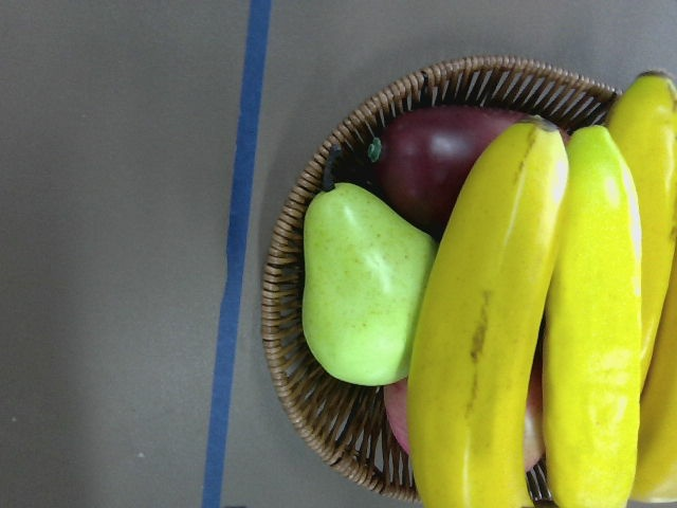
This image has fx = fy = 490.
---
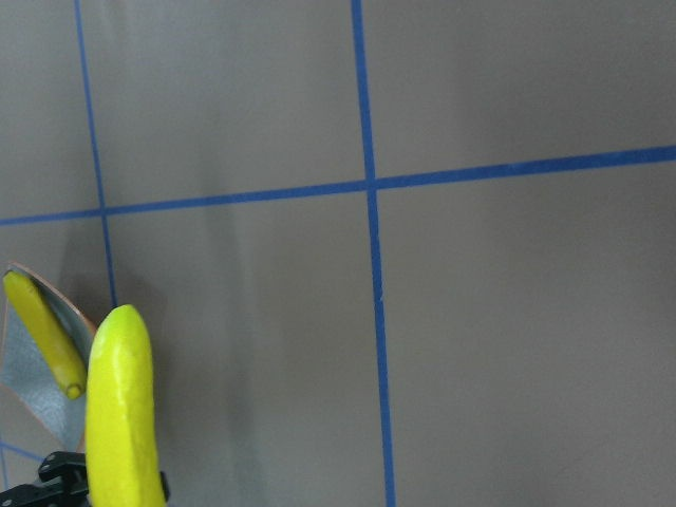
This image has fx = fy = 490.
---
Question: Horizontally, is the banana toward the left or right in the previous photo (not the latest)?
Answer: right

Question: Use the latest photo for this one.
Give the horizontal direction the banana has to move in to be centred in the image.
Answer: right

